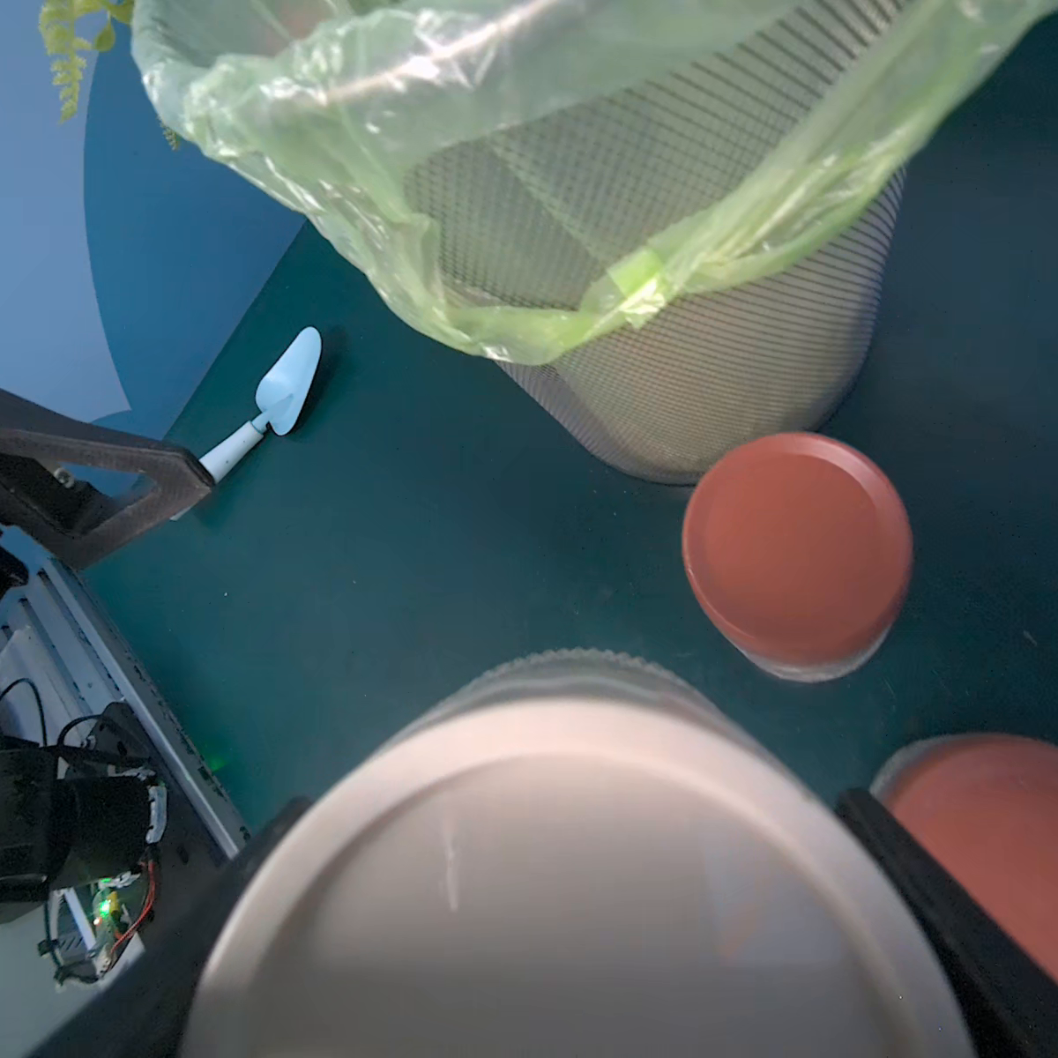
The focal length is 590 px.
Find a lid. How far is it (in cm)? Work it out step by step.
Location: (795, 538)
Opposite edges: (797, 434), (797, 664)
Apparent span = 664 - 434 = 230 px
Physical span ~ 8.3 cm
Distance from the camera = focal length * physical span / apparent span = 590 * 8.3 / 230 = 21.3 cm
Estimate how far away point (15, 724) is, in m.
0.54
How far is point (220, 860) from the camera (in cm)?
39.9
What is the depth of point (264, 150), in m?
0.14
